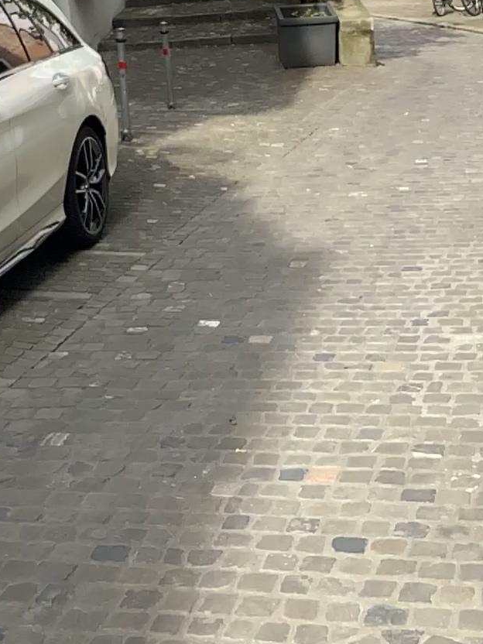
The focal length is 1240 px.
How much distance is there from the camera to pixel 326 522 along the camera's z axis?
3374mm

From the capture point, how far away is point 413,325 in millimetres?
4852

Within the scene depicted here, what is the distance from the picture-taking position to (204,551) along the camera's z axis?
328 centimetres

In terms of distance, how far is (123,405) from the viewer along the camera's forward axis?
4.34 m
